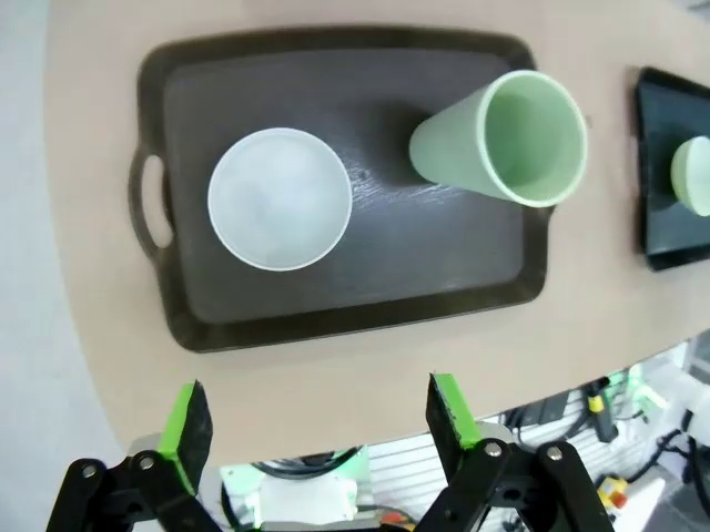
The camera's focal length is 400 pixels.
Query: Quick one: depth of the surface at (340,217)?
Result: 0.346 metres
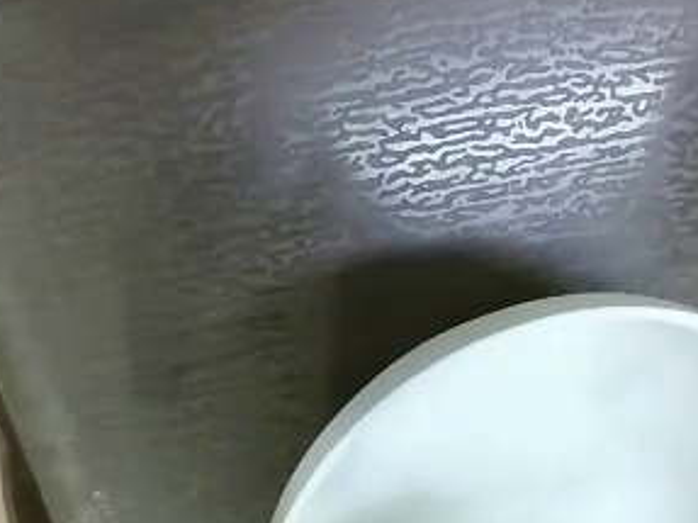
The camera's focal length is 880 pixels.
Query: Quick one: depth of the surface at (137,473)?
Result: 0.184 metres
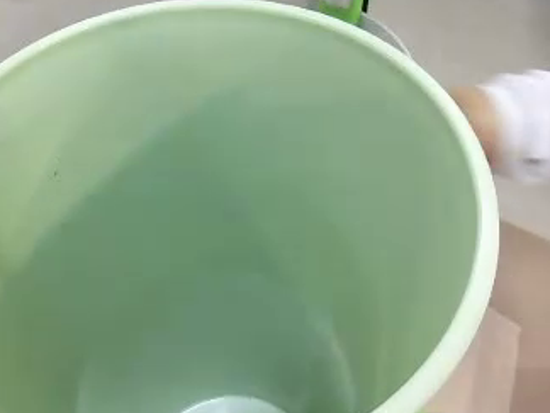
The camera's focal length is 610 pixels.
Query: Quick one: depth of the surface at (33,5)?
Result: 2.043 metres
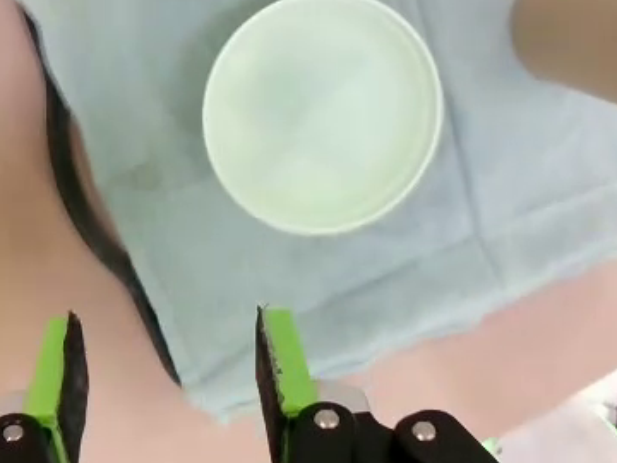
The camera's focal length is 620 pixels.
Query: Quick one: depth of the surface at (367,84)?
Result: 0.284 metres
